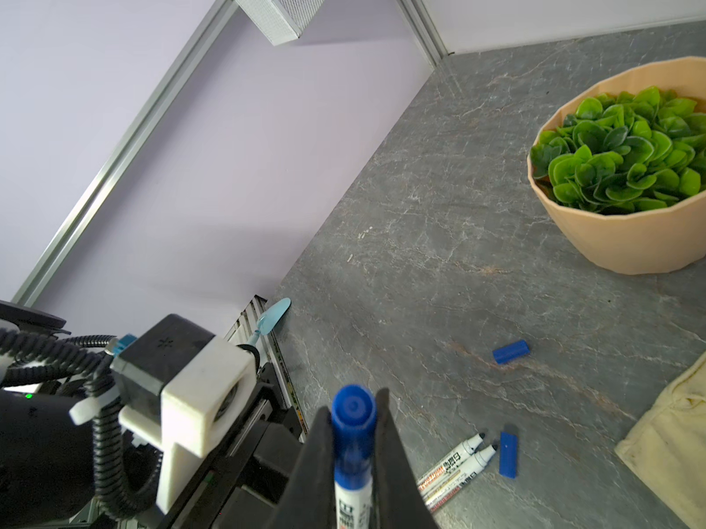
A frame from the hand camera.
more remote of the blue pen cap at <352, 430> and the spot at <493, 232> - The spot at <493, 232>.
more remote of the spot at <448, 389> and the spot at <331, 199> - The spot at <331, 199>.
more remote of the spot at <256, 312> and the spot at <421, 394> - The spot at <256, 312>.
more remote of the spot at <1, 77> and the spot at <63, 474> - The spot at <1, 77>.
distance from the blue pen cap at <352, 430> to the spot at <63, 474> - 17.2 centimeters.
